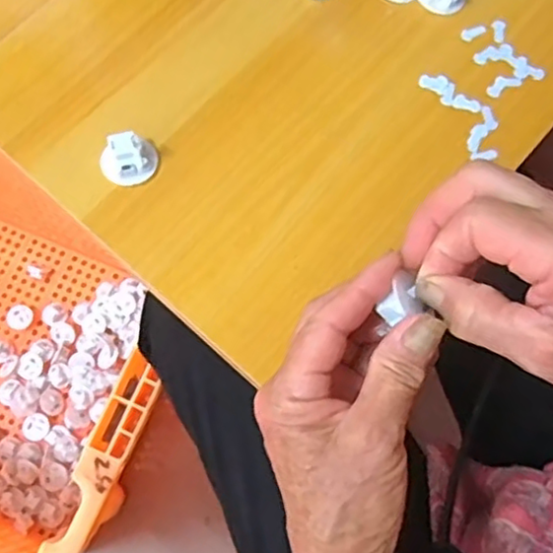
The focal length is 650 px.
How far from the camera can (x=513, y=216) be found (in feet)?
0.892

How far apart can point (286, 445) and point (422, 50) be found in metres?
0.279

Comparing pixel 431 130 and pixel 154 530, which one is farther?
pixel 154 530

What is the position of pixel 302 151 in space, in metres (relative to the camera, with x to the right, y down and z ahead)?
(0.015, -0.076, 0.400)

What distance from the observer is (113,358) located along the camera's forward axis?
0.814 m

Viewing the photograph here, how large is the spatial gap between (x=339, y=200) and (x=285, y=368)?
0.139 m

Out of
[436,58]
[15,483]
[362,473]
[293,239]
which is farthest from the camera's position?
[15,483]

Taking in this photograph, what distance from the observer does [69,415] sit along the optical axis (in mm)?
795

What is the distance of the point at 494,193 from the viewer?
0.286m

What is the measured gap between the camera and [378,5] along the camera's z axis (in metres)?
0.445

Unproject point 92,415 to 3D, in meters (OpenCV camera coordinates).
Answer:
(-0.232, 0.175, 0.802)

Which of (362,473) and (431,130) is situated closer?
(362,473)

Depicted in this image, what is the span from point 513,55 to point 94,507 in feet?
1.465

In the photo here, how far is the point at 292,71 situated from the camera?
42.1cm

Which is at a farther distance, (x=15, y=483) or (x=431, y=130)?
(x=15, y=483)

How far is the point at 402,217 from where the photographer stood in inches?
15.59

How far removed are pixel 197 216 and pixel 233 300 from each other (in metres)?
0.053

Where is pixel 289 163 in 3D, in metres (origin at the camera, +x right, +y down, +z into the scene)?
(0.007, -0.068, 0.397)

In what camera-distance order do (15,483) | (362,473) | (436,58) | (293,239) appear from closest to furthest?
1. (362,473)
2. (293,239)
3. (436,58)
4. (15,483)

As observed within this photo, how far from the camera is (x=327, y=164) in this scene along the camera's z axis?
15.74 inches

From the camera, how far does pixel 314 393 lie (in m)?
0.286

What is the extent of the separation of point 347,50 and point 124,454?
1.150 ft

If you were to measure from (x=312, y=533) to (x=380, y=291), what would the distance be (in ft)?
0.356
